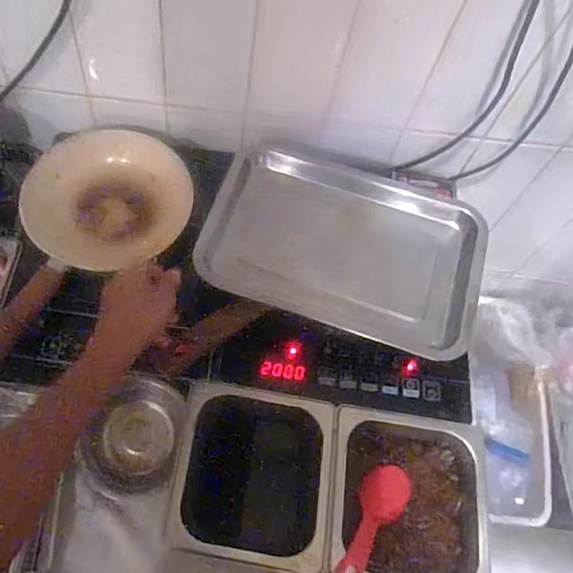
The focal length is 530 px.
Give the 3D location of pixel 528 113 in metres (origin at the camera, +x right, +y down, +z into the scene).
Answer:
(0.279, -0.202, 0.684)

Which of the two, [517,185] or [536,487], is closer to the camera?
[517,185]

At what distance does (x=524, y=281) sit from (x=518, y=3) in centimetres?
61.5

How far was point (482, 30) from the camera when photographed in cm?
59.4

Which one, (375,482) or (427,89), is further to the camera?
(427,89)

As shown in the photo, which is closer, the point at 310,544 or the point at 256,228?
the point at 310,544

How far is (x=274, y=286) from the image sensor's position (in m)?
0.63

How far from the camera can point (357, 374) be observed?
0.62 m

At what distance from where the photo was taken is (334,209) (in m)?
0.67

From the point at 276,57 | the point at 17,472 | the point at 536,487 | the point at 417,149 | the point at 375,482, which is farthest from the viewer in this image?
the point at 536,487

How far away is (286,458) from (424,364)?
0.631 feet

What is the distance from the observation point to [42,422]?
54.0cm

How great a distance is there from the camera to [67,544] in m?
0.53

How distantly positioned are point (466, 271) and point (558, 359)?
0.49 meters

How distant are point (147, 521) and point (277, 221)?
37.7 cm

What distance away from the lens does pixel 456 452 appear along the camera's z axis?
1.971 feet

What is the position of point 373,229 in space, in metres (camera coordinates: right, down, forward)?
(0.100, -0.067, 0.667)

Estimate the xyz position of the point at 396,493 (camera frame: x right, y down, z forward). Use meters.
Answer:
(0.112, 0.220, 0.574)

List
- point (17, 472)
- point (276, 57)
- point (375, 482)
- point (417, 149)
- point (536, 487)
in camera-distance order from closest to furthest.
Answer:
point (17, 472) → point (375, 482) → point (276, 57) → point (417, 149) → point (536, 487)

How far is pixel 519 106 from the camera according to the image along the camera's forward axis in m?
0.68

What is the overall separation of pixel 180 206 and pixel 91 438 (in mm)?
299

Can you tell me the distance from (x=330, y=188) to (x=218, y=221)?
153 millimetres

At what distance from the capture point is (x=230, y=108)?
2.235ft
